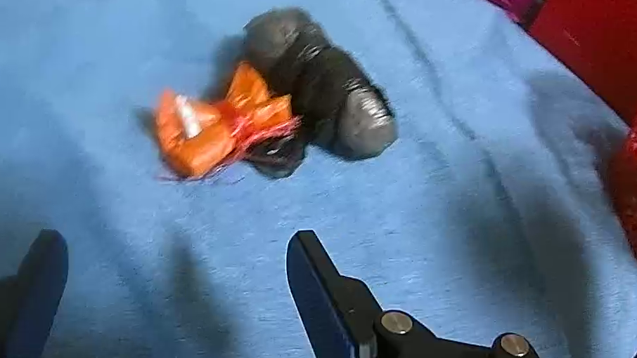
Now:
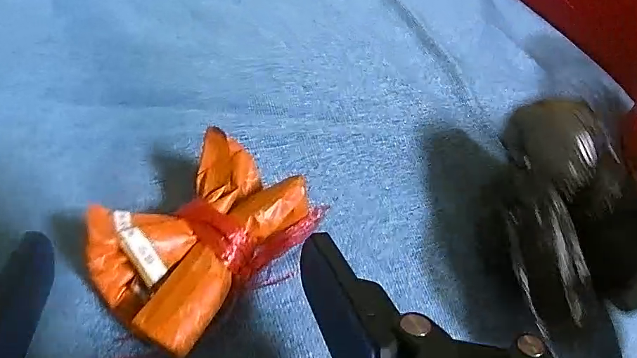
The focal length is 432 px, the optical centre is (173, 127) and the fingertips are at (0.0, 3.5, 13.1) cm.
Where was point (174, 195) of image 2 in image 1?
[215, 103]
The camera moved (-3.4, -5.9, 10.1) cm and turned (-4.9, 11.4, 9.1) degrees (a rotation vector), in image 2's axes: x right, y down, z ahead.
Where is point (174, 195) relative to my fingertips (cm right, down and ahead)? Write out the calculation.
In image 1: (215, 103)
Lens distortion: small
With the camera's turn undone = (215, 103) rotated by (4.9, -11.4, -9.1) degrees = (122, 66)
Disparity in y = 66 - 195 = -129 px
Pixels from centre = 66 - 127 = -61 px
Depth = (focal length · move down - pixels from centre · move ahead) / disparity = (432 · (-5.9) - (-61) · 10.1) / (-129) = (-2548.8 - (-616.1)) / (-129) = -1932.7 / (-129) = 15.0 cm
Right of the camera = (x - centre x) · depth / focal length = (174 - 173) · 15.0 / 432 = 0.0 cm
Down from the camera = (y - centre y) · depth / focal length = (195 - 127) · 15.0 / 432 = 2.4 cm
From the fingertips = (right, down, depth) - fingertips = (0.0, 2.4, 15.0) - (0.0, 3.5, 13.1) = (0.0, -1.1, 1.9) cm
If I closed now, would that point be between the fingertips? no
